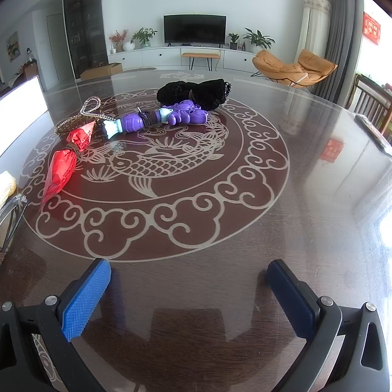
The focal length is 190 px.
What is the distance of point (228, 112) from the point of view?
235mm

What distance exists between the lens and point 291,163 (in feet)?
0.56

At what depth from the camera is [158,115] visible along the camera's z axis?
7.47 inches

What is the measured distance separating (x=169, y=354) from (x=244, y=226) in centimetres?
9.6

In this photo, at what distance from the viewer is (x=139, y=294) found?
9.2cm

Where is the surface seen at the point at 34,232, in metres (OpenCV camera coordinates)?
(-0.136, 0.029, 0.110)

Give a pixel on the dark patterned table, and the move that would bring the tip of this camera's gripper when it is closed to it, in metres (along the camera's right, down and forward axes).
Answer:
(305, 181), offset (0.111, -0.059, 0.030)

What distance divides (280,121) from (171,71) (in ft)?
1.07

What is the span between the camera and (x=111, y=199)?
0.14 metres

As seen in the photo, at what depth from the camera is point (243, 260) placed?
0.356ft

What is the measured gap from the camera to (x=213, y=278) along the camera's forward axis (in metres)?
0.10

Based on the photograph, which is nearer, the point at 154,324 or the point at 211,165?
the point at 154,324

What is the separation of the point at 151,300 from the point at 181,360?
40 mm

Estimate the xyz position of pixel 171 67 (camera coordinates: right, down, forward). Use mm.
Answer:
(-338, -1864, 2194)

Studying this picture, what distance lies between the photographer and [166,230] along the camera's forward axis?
0.394 ft

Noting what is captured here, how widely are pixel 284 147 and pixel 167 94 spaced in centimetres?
15.9

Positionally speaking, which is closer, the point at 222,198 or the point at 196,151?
the point at 222,198
